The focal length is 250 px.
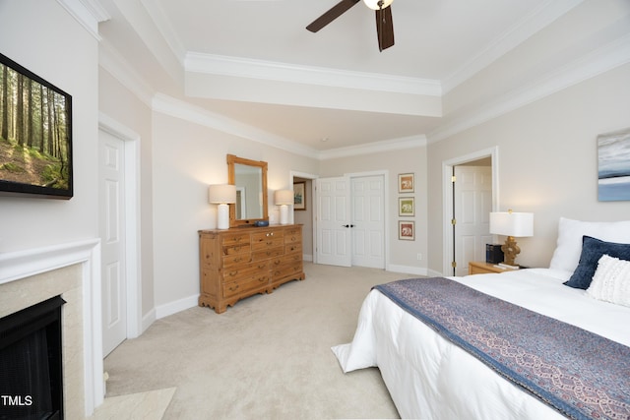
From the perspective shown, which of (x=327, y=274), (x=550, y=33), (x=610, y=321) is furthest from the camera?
(x=327, y=274)

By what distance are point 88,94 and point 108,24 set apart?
2.21 feet

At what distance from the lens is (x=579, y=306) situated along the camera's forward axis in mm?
1345

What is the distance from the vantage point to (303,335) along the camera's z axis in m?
2.43

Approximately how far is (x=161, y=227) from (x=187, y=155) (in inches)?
36.6

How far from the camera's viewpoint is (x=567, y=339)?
3.19 feet

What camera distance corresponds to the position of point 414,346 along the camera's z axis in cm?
129

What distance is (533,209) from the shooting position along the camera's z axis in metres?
2.72

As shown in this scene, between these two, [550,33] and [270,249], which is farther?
[270,249]

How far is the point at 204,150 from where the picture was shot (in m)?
3.34

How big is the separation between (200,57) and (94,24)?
1.38m

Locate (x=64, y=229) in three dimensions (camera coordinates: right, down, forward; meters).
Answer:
(-1.31, 0.10, 1.32)

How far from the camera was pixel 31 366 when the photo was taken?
1.15 m

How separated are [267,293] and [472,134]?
3691 millimetres

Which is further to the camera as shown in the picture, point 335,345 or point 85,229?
point 335,345

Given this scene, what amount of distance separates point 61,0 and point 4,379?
1791 millimetres

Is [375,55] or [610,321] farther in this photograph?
[375,55]

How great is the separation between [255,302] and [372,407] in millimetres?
2116

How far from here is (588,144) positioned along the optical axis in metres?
2.24

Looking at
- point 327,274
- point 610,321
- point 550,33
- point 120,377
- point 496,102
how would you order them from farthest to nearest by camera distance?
point 327,274, point 496,102, point 550,33, point 120,377, point 610,321

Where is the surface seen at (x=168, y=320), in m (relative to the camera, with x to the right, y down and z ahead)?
(-1.61, 1.22, 2.79)

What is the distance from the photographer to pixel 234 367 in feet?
6.39

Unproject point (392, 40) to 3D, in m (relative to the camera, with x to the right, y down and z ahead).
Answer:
(0.59, -1.29, 1.92)
